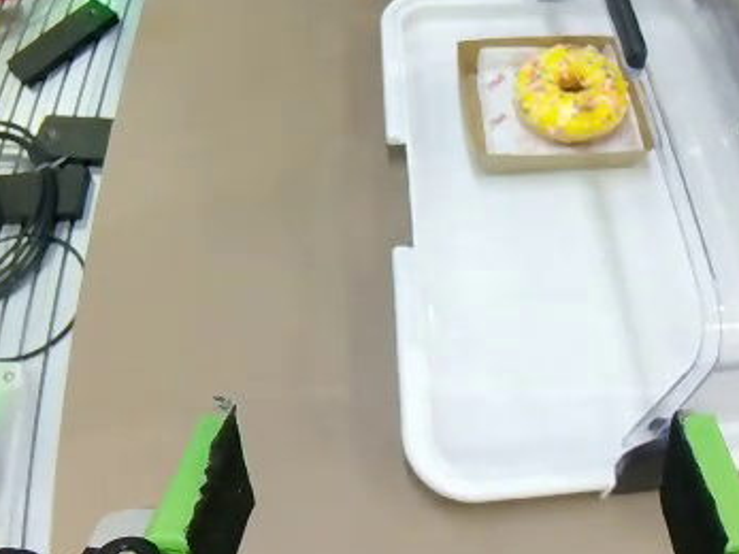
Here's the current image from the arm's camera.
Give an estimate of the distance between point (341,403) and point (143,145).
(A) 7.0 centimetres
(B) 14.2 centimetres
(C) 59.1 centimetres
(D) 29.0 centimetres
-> (D)
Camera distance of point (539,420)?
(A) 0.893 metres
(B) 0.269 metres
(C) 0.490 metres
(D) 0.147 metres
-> (C)
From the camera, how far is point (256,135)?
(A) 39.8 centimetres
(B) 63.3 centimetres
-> (B)
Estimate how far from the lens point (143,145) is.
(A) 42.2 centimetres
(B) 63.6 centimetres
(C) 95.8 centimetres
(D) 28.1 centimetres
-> (B)
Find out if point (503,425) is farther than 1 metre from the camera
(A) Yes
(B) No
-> (B)
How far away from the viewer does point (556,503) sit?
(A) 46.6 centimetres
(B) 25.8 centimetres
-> (A)
